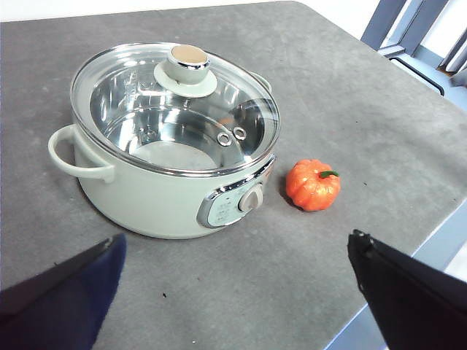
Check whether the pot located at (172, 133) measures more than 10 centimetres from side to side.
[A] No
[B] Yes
B
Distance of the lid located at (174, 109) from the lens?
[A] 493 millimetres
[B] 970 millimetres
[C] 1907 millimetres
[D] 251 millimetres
A
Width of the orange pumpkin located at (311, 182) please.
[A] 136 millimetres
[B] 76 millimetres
B
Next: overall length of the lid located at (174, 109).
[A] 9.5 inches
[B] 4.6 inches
A
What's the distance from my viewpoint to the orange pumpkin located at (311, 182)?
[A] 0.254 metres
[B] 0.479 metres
B
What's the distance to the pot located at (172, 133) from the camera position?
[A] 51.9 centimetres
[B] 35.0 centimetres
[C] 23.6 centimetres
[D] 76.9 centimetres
A
